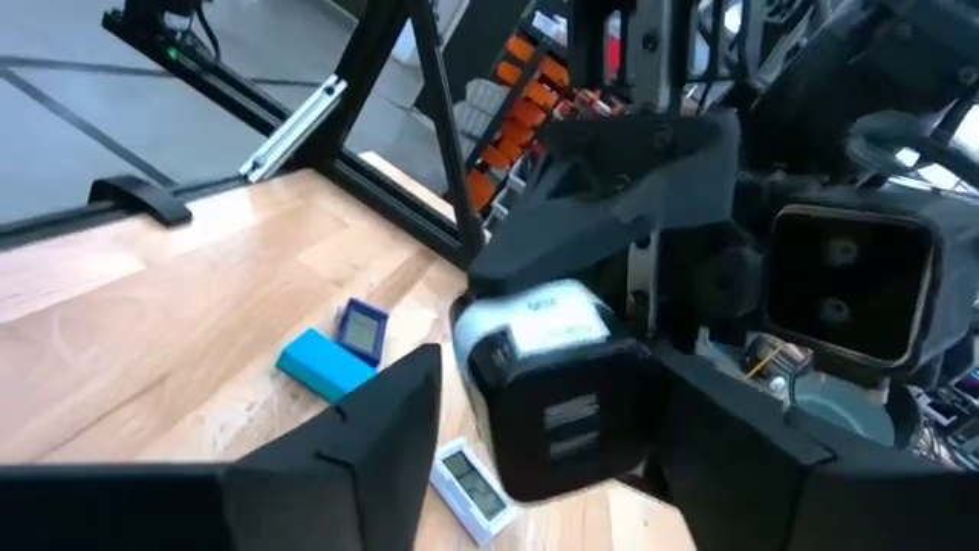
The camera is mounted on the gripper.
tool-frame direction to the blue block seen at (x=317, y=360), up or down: down
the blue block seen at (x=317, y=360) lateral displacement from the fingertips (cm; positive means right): -12.2
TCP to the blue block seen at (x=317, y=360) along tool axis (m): 0.179
